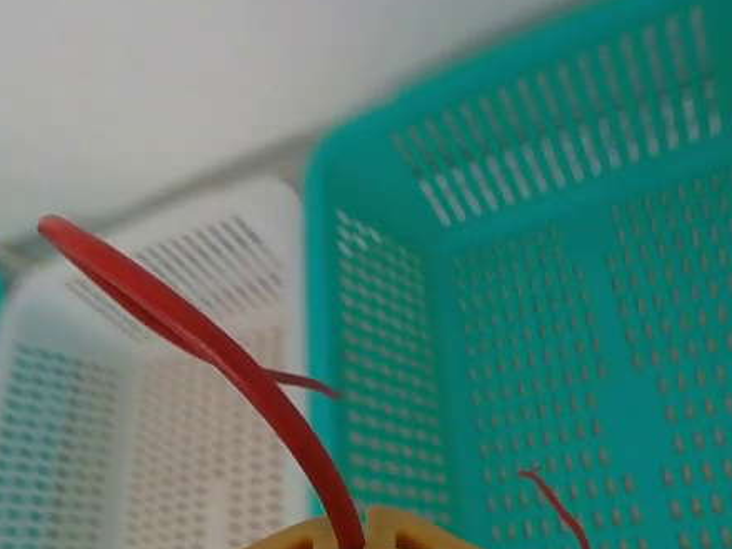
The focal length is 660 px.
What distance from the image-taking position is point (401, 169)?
1.262 ft

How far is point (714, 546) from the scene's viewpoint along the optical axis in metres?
0.296

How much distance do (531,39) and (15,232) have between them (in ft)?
1.675

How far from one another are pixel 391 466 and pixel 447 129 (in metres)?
0.184

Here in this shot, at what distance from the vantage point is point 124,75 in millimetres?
437

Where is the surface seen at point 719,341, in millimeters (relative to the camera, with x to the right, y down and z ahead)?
(179, 34, 332)

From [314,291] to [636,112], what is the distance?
0.199 m

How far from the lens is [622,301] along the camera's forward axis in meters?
0.364

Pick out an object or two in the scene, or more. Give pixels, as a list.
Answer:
- single red cable (210, 337)

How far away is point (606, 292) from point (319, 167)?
176 mm

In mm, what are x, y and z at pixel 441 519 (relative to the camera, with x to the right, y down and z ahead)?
(40, 130, 343)

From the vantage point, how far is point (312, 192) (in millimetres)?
367

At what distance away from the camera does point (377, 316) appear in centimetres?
36.2

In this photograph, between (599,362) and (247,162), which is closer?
(599,362)

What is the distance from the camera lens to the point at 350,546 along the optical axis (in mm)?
77

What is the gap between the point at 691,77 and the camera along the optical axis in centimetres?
34.4

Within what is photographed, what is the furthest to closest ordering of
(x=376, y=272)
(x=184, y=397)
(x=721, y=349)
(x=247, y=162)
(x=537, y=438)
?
(x=247, y=162)
(x=184, y=397)
(x=376, y=272)
(x=537, y=438)
(x=721, y=349)

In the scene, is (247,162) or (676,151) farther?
(247,162)
